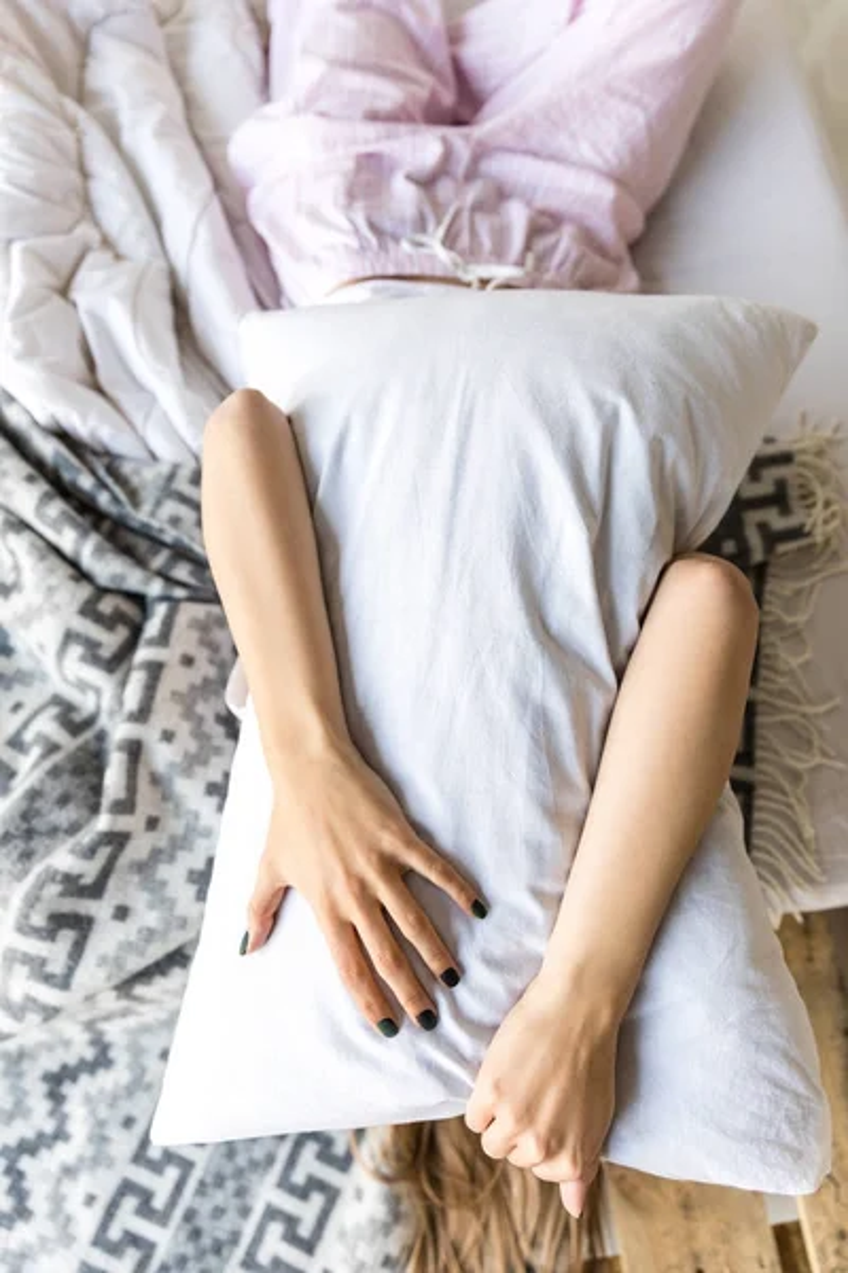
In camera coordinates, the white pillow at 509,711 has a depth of 43.9 inches.
